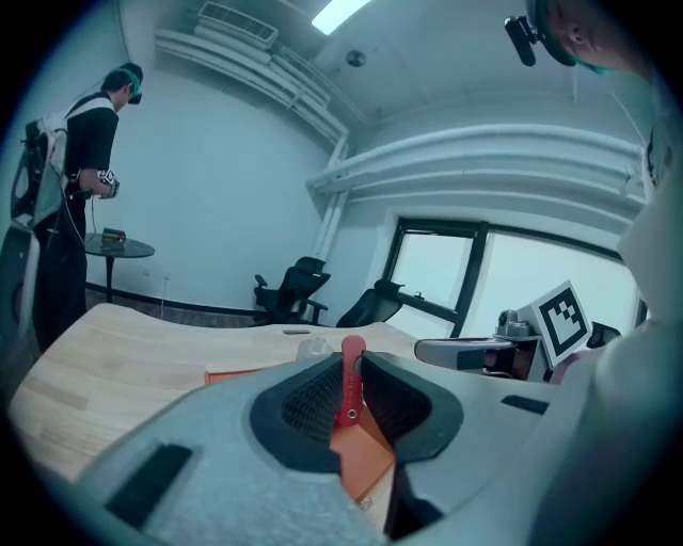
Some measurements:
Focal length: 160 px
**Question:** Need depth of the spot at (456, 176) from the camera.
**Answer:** It's about 106.2 centimeters away.

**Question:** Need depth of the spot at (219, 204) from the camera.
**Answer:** It's about 143.7 centimeters away.

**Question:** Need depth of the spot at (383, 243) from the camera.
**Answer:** It's about 172.1 centimeters away.

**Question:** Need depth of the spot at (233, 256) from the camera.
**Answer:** It's about 167.6 centimeters away.

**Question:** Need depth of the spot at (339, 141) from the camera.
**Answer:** It's about 172.5 centimeters away.

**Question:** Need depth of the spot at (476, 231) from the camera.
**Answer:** It's about 119.9 centimeters away.

